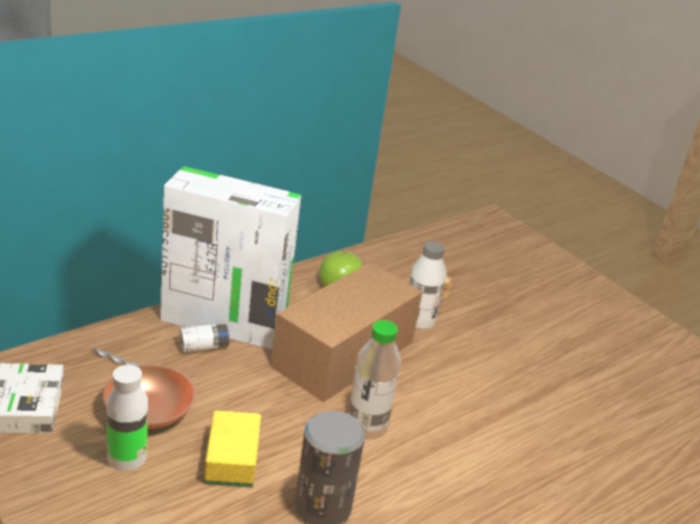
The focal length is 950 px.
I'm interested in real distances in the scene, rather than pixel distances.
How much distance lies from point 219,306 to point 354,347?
0.663 feet

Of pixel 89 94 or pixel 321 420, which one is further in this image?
pixel 89 94

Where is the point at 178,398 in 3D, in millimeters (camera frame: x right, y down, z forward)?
(-214, 171, 1202)

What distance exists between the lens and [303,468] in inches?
40.72

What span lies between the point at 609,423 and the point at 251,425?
1.607 feet

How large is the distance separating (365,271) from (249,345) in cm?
19.3

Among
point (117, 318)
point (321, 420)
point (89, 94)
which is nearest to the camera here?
point (321, 420)

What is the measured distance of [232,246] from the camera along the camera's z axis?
4.098 ft

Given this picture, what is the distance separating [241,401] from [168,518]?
8.27 inches

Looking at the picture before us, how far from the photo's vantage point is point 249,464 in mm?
1083

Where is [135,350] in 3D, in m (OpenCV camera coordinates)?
(-0.285, 0.118, 1.283)

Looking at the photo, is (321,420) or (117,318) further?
(117,318)

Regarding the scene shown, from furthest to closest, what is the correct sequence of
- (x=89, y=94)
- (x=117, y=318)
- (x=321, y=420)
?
(x=89, y=94)
(x=117, y=318)
(x=321, y=420)

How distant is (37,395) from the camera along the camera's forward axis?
114.9 centimetres

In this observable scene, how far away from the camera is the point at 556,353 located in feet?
4.576

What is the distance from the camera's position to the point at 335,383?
1242 millimetres

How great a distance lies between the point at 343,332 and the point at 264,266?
138 mm

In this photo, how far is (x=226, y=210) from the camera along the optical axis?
122.3 centimetres

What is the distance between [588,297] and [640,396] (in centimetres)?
24.2

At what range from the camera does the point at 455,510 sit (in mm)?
1110

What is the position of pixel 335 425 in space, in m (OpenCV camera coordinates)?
(-0.015, 0.176, 1.029)

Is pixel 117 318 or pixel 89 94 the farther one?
pixel 89 94

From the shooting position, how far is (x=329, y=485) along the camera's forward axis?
102.3 cm
